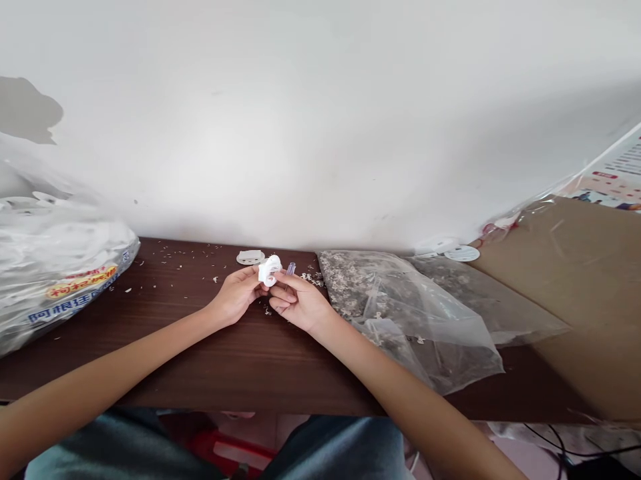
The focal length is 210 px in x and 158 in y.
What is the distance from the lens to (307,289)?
0.355 meters

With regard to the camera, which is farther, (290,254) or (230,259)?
(290,254)

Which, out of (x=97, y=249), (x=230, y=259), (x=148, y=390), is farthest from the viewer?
(x=230, y=259)

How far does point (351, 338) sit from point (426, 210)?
414 millimetres

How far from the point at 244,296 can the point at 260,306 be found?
0.266ft

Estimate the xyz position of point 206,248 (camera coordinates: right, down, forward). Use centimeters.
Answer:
(-29.8, 3.0, 51.0)

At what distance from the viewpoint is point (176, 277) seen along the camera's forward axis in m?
0.406

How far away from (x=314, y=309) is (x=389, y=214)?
0.349m

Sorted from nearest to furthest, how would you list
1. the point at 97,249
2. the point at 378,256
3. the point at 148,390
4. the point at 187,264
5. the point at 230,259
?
the point at 148,390
the point at 97,249
the point at 187,264
the point at 230,259
the point at 378,256

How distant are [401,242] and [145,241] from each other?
2.279 feet

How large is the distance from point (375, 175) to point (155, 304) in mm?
547

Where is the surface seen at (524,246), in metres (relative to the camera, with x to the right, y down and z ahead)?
(0.451, 0.022, 0.585)

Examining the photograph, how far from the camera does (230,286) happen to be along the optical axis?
1.124 ft

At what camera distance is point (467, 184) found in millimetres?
528

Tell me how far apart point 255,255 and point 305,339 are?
263 mm

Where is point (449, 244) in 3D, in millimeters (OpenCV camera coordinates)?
(334, 17, 645)

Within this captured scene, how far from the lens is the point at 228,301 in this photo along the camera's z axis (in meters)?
0.314

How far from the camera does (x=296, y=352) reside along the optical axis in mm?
341

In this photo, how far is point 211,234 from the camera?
514 millimetres

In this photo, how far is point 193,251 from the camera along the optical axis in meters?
0.490

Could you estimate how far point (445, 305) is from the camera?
41.2cm

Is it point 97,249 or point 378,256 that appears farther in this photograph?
point 378,256

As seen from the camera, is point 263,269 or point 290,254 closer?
point 263,269
